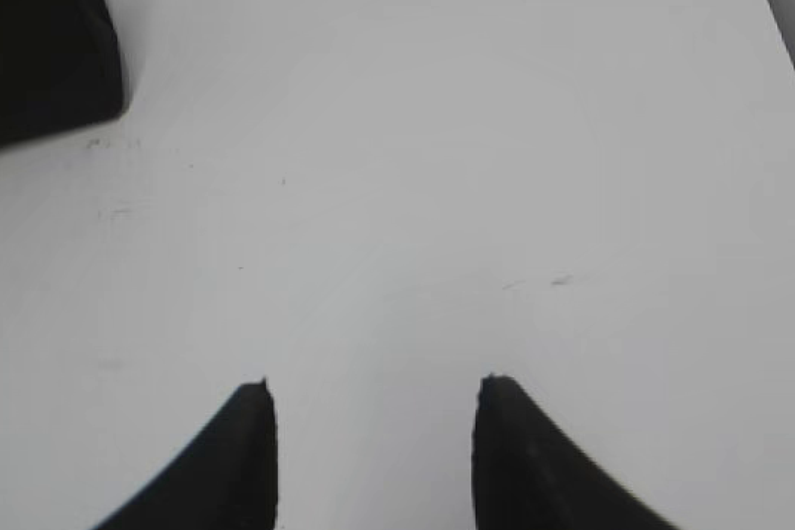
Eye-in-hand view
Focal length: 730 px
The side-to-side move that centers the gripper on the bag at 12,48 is 188 millimetres to the left.
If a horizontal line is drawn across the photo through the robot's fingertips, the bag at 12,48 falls above it.
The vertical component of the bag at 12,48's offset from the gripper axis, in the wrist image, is 28 millimetres up.
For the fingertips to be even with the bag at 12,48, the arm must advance 313 millimetres.
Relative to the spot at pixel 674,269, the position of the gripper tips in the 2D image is lower.
